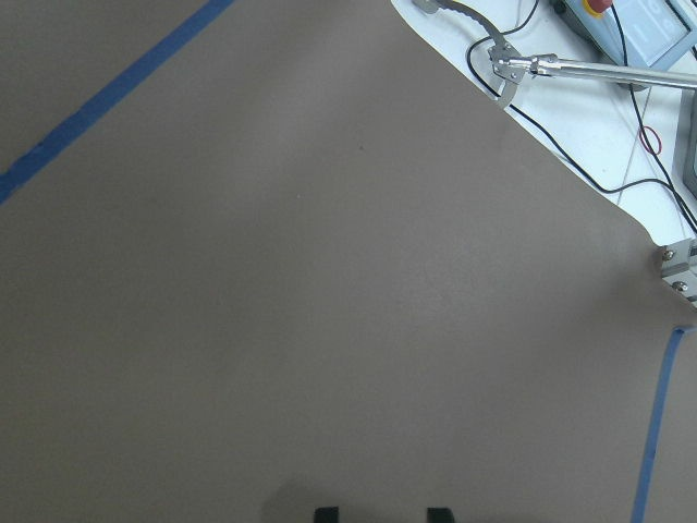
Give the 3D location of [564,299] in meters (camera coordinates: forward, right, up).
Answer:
(0.352, 0.150, -0.024)

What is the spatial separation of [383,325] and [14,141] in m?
0.202

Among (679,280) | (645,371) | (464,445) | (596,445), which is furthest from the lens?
(679,280)

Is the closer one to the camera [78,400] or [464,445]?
[78,400]

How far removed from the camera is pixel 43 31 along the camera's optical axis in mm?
252

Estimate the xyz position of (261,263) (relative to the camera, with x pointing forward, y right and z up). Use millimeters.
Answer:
(265, -46, 1)

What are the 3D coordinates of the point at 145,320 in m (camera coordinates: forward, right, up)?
(0.232, -0.093, -0.026)

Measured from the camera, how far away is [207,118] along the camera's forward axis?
0.908 ft

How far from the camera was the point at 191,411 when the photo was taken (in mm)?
228

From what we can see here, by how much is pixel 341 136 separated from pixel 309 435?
17.5 cm

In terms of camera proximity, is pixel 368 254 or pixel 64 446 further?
pixel 368 254

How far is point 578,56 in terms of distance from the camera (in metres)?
0.647

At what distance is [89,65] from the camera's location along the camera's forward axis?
25.7 cm

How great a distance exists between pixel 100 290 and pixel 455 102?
26.6 centimetres

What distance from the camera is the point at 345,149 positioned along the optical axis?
310 millimetres

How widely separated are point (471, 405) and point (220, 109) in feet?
0.723

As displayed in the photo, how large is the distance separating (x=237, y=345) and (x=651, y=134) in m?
0.657

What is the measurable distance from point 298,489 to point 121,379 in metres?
0.095

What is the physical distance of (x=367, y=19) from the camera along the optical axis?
35.2cm

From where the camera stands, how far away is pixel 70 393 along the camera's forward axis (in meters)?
0.210

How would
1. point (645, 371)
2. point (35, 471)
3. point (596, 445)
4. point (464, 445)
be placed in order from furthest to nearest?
point (645, 371)
point (596, 445)
point (464, 445)
point (35, 471)

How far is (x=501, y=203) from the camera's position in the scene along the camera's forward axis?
35.4cm

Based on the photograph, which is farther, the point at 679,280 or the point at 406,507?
the point at 679,280
